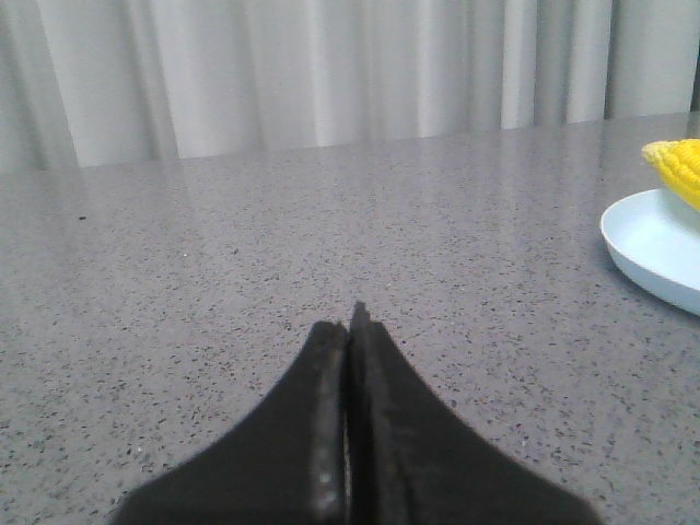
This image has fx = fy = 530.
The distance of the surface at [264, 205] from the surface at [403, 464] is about 17 inches.
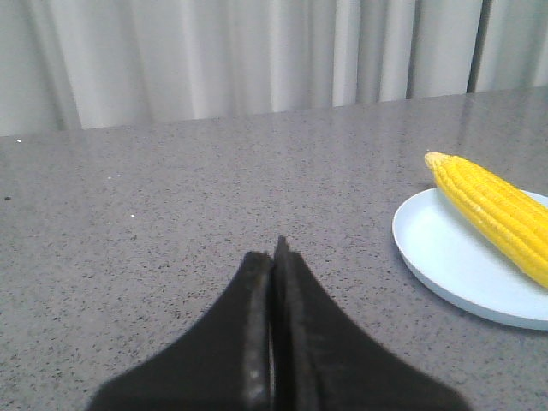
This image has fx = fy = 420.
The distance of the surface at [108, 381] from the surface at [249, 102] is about 21 inches.
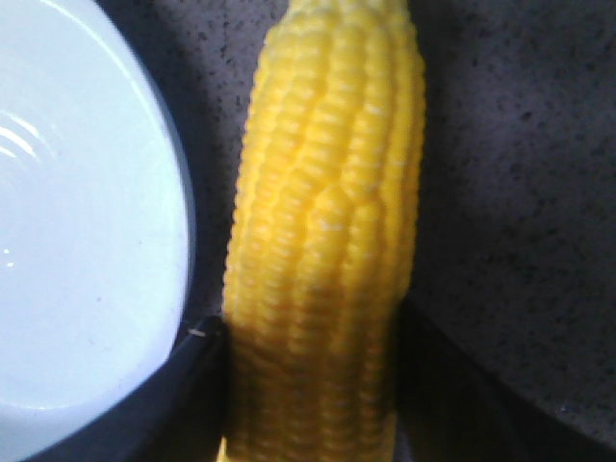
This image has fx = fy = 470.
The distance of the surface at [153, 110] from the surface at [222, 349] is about 3 inches.
